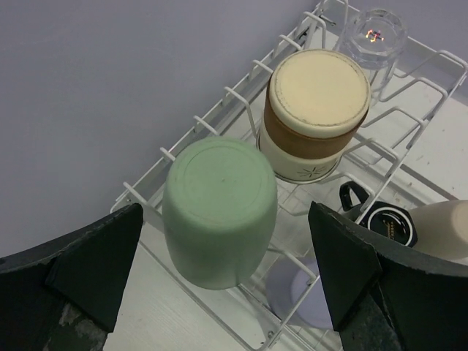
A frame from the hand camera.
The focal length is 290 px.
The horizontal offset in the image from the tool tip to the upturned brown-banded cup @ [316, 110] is 5.6 cm right.
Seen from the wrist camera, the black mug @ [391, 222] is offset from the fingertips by 17.1 cm right.
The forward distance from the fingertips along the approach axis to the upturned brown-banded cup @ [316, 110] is 6.6 cm.
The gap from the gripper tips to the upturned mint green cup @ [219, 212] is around 1.6 cm.
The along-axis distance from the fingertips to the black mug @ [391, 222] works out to 8.3 cm.
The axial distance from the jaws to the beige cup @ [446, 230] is 8.2 cm.
